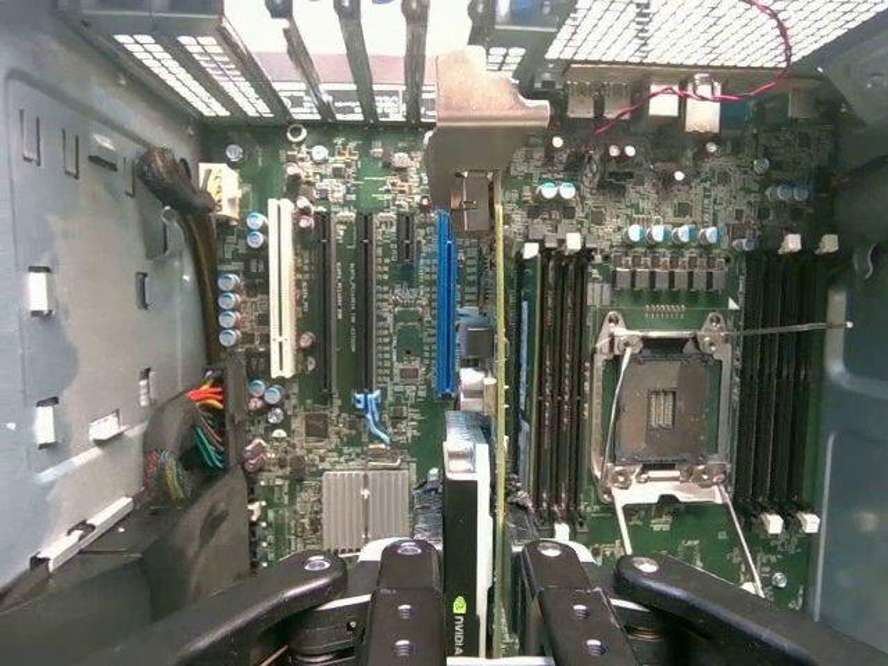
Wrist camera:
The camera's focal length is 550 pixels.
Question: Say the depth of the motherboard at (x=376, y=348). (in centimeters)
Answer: 28.1

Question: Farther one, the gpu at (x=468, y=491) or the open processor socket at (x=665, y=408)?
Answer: open processor socket

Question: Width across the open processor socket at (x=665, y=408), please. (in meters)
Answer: 0.077

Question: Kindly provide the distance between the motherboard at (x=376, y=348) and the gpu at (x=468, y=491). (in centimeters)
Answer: 16.2

